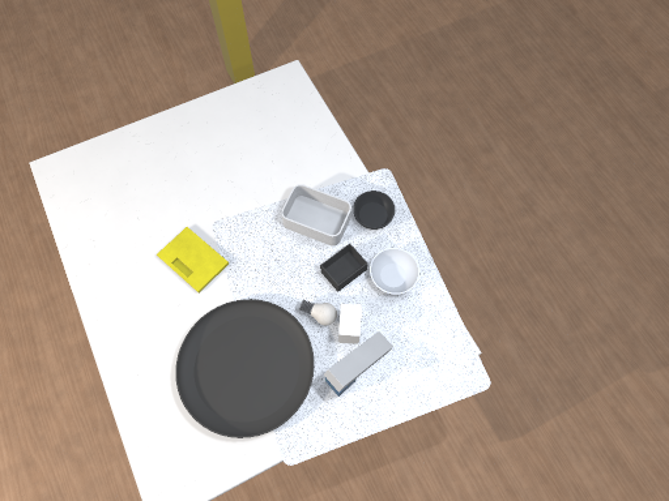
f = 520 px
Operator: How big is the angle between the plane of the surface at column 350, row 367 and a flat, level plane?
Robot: 29°.
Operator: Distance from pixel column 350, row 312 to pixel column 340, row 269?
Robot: 13.6 centimetres.
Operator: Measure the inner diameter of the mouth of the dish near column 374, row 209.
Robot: 9.1 centimetres.
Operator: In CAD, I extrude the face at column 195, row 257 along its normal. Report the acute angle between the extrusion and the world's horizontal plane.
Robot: 90°.
